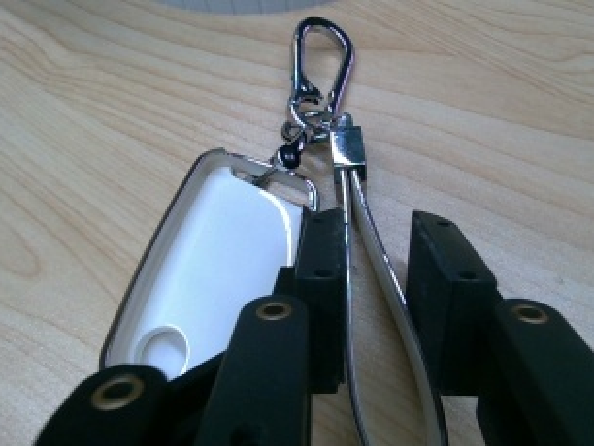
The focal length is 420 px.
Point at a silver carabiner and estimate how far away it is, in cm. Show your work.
Location: (313, 119)
Opposite edges: (292, 77), (346, 83)
Size in the image = sqrt((346 - 292)^2 + (83 - 77)^2) = 54 px
Real size: about 1.8 cm
Distance from the camera = focal length * real size / size in the image = 420 * 1.8 / 54 = 14.0 cm
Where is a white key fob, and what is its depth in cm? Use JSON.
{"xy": [224, 239], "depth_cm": 11.9}
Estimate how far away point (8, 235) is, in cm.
12.1
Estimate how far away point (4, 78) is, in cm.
14.8
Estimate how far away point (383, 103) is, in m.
0.139
